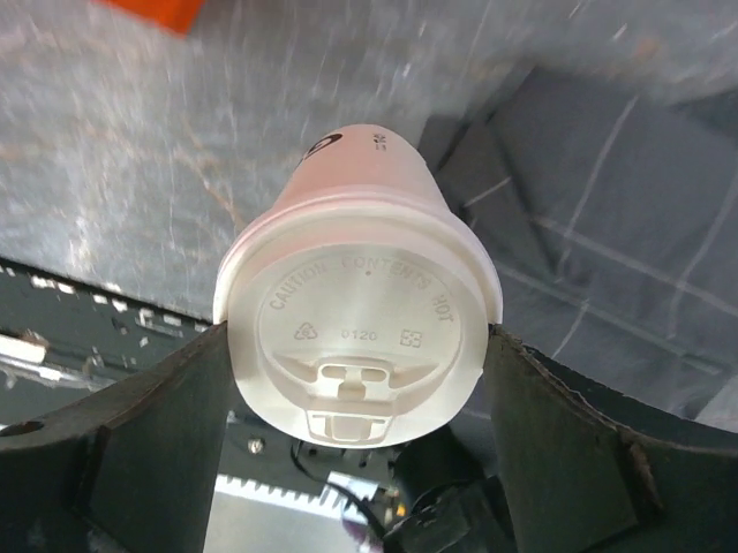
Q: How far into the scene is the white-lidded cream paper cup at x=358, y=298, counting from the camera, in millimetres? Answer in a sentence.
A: From the lens, the white-lidded cream paper cup at x=358, y=298 is about 132 millimetres away.
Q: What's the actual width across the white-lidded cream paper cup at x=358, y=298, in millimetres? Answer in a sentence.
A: The real-world width of the white-lidded cream paper cup at x=358, y=298 is close to 78 millimetres.
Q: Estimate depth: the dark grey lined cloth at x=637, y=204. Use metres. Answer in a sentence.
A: The dark grey lined cloth at x=637, y=204 appears at a camera distance of 0.289 metres.
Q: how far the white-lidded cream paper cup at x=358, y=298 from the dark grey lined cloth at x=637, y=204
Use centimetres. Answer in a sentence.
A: The straight-line distance between the white-lidded cream paper cup at x=358, y=298 and the dark grey lined cloth at x=637, y=204 is 23.0 centimetres.
